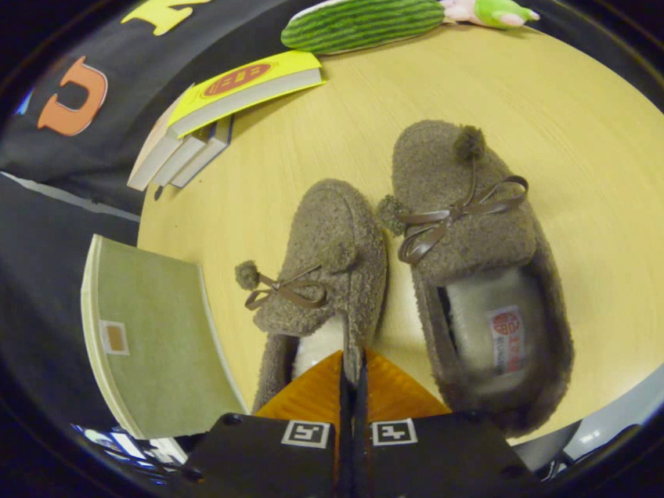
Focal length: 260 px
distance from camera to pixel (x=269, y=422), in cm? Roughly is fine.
about 7 cm
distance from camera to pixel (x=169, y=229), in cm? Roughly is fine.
about 47 cm
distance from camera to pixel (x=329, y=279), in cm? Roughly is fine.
about 15 cm
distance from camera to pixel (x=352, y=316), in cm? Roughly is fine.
about 14 cm
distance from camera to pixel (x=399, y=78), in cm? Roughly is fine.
about 26 cm
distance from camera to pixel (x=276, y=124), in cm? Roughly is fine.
about 36 cm
